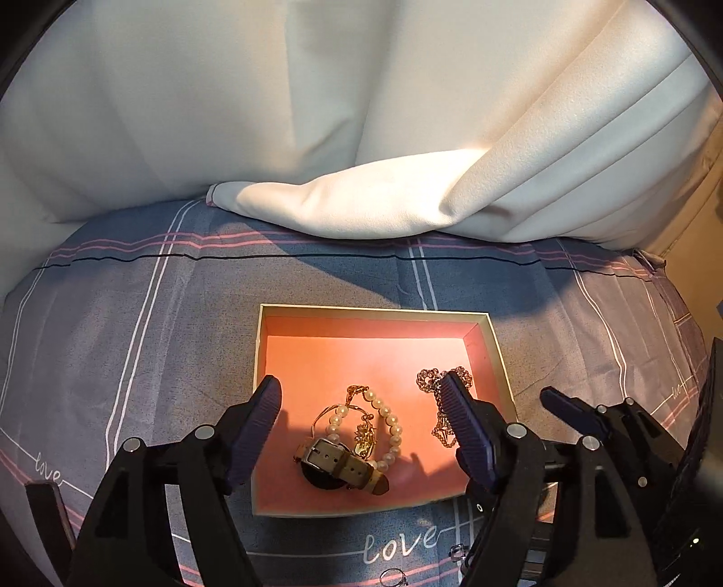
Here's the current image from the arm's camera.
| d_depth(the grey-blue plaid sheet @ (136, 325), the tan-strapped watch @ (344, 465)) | 76 mm. |
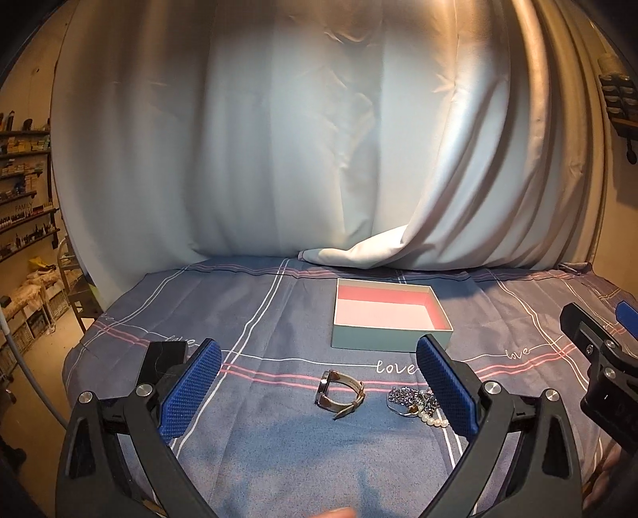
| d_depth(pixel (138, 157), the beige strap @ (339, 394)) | 124 mm. |
